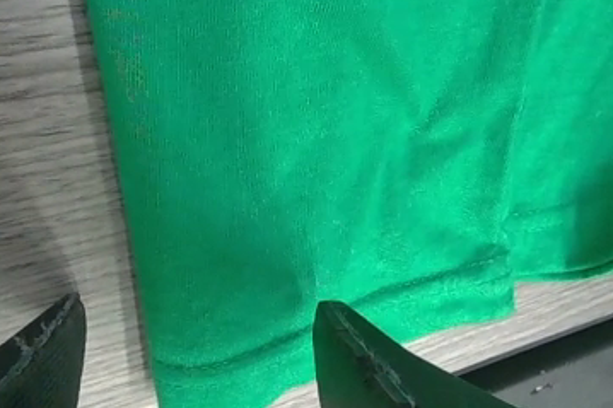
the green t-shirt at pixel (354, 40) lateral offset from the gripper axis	3.2 cm to the right
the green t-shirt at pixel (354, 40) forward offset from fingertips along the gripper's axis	3.9 cm
